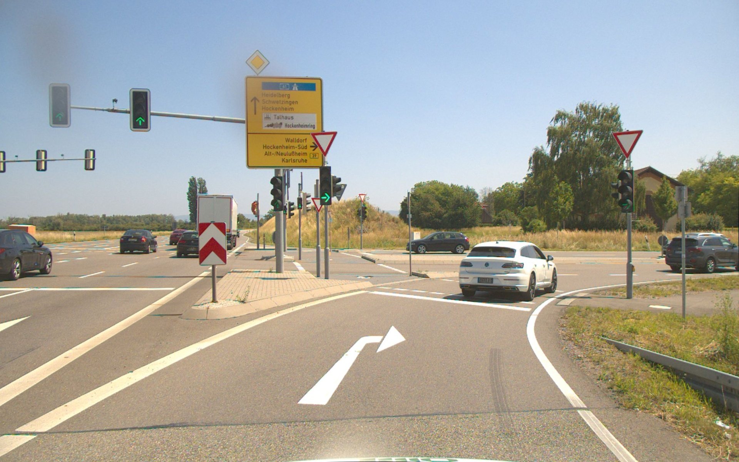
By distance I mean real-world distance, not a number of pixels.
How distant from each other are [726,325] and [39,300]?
13.3 metres

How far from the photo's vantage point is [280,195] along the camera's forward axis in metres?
47.3

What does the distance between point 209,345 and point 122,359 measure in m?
1.28

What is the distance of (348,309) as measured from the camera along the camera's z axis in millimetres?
12554

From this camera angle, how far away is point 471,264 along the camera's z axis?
15093mm

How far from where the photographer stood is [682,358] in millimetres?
8138

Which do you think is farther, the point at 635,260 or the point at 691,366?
the point at 635,260

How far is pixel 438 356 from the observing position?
25.4ft

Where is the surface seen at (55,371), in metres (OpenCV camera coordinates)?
(-3.48, 1.49, 6.75)

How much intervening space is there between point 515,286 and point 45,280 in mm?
13917

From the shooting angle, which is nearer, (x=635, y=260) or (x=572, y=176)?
(x=635, y=260)

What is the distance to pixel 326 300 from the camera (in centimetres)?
1417

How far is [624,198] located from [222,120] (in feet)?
206

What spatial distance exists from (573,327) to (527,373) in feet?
13.4

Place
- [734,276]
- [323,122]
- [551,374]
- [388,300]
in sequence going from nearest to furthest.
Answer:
[551,374], [388,300], [323,122], [734,276]

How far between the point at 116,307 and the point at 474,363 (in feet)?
26.6

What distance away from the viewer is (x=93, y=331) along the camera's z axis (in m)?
9.23

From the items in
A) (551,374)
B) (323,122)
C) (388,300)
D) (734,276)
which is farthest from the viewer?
(734,276)

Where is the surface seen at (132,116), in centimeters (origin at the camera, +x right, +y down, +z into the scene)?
(-805, -347, 2054)

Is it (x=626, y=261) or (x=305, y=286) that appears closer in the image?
(x=305, y=286)

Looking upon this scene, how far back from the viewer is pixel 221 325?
33.4 feet

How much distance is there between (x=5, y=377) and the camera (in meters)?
6.42

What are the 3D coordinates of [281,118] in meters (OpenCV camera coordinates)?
(-3.23, -3.56, 21.35)
